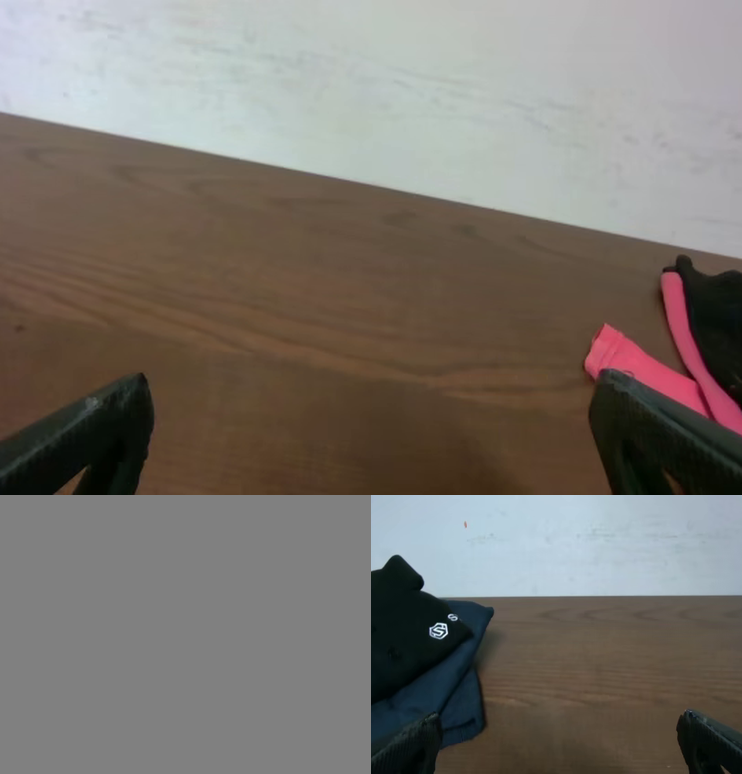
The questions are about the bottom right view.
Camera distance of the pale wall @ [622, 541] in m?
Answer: Roughly 0.548 m.
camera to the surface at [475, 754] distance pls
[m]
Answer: Roughly 0.264 m.
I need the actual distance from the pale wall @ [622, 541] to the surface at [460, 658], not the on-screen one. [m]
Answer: Roughly 0.422 m.
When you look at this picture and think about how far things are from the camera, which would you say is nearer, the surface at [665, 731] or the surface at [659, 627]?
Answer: The surface at [665, 731].
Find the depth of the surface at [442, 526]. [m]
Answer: Roughly 0.539 m.
